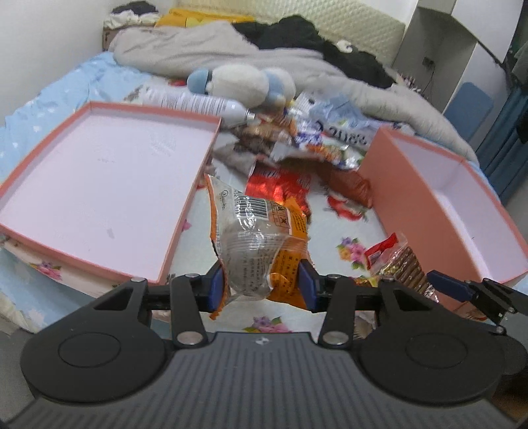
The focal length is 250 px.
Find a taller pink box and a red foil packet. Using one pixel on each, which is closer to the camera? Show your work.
Taller pink box: pixel (429, 195), depth ≈ 28.9 cm
Red foil packet: pixel (272, 183), depth ≈ 38.4 cm
Depths: 28.9 < 38.4
Answer: taller pink box
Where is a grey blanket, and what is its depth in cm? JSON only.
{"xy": [165, 51], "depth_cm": 67.3}
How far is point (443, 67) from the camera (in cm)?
147.9
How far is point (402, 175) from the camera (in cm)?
34.9
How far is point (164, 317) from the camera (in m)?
0.21
